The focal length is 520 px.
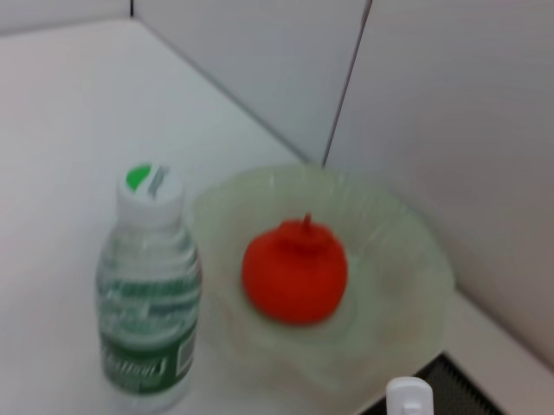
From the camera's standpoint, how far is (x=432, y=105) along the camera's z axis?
446mm

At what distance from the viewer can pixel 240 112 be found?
0.648 metres

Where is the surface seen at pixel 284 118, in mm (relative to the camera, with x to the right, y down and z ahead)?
(1, -103, 601)

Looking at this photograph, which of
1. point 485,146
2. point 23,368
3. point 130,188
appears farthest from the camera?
point 485,146

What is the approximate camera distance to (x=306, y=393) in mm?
386

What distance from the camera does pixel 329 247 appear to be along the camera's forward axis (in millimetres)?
412

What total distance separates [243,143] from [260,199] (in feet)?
0.480

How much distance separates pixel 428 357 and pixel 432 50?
0.241 metres

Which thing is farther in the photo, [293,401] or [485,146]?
[485,146]

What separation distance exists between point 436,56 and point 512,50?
6.2 cm

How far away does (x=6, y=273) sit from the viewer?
1.378ft

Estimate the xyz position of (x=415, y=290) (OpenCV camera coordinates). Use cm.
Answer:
(10.8, 6.7, 42.7)

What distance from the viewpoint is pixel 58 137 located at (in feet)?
1.817

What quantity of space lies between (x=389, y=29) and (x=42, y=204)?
345 millimetres

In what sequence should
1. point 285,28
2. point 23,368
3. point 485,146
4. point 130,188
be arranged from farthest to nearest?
point 285,28 > point 485,146 > point 23,368 > point 130,188

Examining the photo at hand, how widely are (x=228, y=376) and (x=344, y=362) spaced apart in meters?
0.089

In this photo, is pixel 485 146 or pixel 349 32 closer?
pixel 485 146

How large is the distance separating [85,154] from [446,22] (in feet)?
1.199

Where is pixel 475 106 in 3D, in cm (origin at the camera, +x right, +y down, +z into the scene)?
(15.2, -8.1, 41.7)

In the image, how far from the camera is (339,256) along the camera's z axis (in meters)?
0.419

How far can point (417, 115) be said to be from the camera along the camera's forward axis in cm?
46.1

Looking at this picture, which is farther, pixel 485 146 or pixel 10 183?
pixel 10 183

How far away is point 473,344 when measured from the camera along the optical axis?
0.446 m
